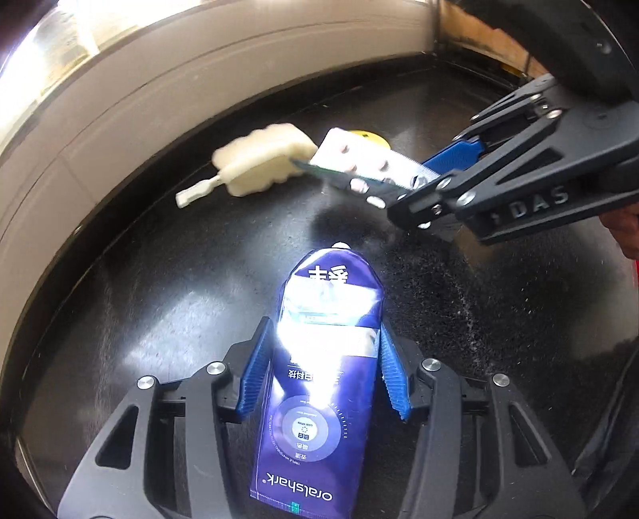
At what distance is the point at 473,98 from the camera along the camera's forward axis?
0.957ft

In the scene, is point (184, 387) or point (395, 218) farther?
point (395, 218)

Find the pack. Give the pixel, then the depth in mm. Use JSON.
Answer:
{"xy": [352, 156], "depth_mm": 148}

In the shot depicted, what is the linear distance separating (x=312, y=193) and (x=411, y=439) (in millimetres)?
179

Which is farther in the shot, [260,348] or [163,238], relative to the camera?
[163,238]

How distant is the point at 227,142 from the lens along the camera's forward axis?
9.36 inches

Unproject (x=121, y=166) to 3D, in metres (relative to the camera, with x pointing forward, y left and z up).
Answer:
(0.172, 0.197, 0.095)

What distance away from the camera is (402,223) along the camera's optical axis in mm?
136

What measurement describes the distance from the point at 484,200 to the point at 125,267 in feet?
0.841

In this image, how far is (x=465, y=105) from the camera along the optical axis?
0.886 ft

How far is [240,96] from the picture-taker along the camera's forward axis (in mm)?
221

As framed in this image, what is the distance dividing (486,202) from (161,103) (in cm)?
26.7

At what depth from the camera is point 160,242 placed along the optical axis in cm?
18.1

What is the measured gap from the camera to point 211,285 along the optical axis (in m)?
0.153

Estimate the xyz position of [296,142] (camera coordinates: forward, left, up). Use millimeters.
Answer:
(176, 17, 92)

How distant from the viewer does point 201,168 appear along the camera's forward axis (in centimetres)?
22.9

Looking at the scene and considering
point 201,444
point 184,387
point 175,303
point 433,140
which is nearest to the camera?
point 201,444

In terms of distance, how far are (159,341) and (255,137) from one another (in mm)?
174

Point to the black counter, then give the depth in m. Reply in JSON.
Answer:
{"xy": [159, 300], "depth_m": 0.152}

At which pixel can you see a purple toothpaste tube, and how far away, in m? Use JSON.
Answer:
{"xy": [315, 430], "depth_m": 0.077}
